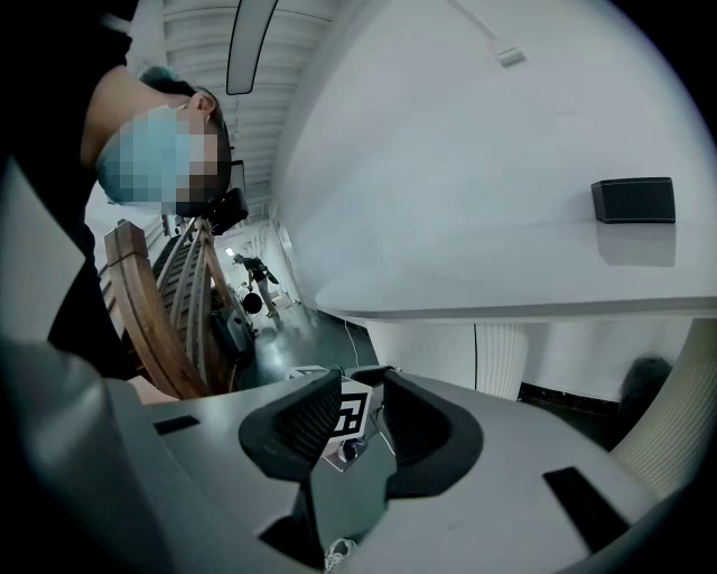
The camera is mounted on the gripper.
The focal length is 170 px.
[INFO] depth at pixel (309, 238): 2.0 meters
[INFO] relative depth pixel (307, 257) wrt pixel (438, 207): 1.7 meters
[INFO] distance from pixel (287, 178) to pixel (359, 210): 1.6 meters
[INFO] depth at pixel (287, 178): 1.9 meters
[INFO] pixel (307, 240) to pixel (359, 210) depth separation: 1.0 meters
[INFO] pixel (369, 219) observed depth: 1.0 meters
